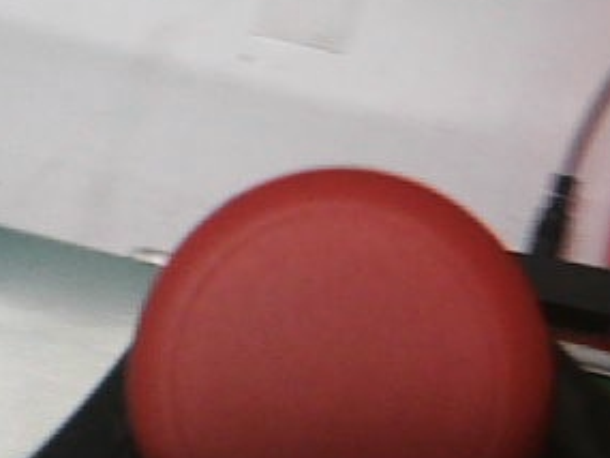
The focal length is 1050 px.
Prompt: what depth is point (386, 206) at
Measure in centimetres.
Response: 9.4 cm.

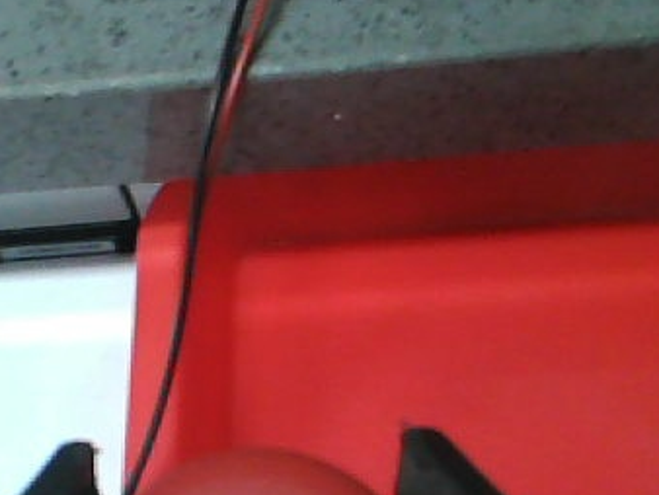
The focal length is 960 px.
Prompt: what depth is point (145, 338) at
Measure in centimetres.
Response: 25.6 cm.

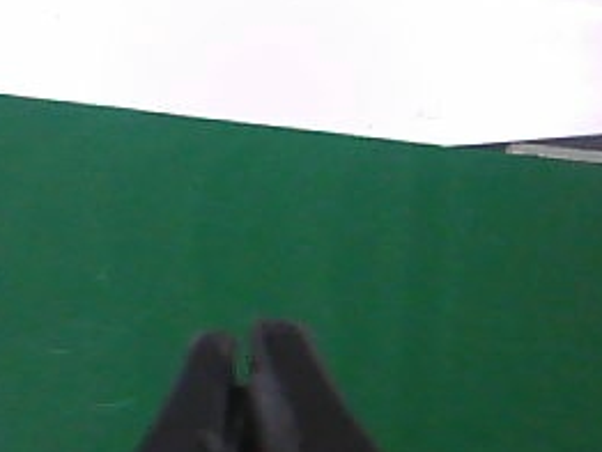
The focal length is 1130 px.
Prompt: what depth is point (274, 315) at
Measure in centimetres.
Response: 32.8 cm.

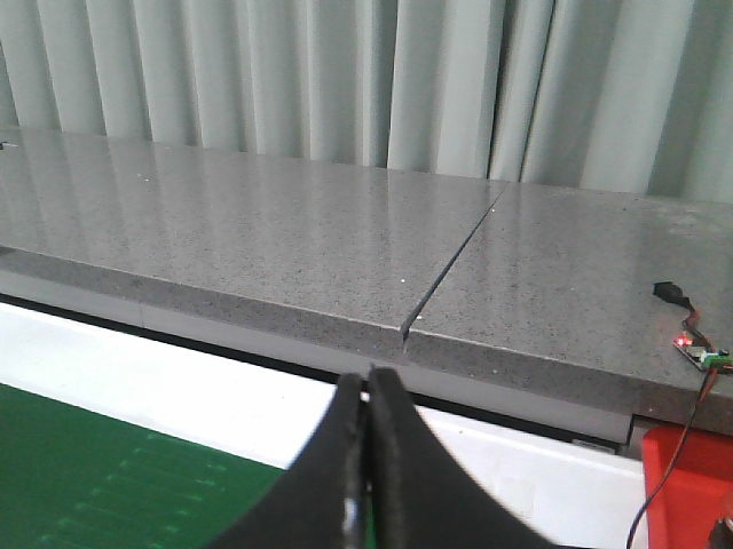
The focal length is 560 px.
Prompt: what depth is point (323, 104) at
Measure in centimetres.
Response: 122.7 cm.

